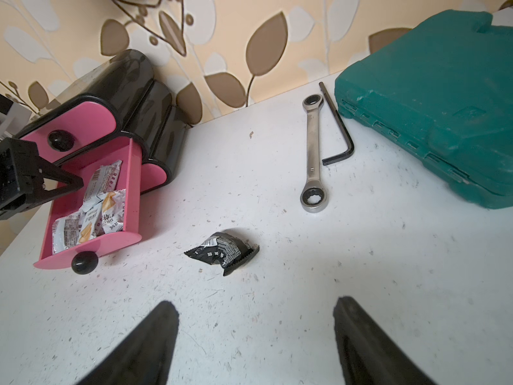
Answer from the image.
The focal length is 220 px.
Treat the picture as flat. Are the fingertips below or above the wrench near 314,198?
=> Below.
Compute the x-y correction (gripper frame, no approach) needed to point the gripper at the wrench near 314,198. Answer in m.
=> Right 0.079 metres; down 0.045 metres.
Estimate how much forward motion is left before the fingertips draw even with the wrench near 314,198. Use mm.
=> 183 millimetres.
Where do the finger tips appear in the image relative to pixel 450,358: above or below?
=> Above.
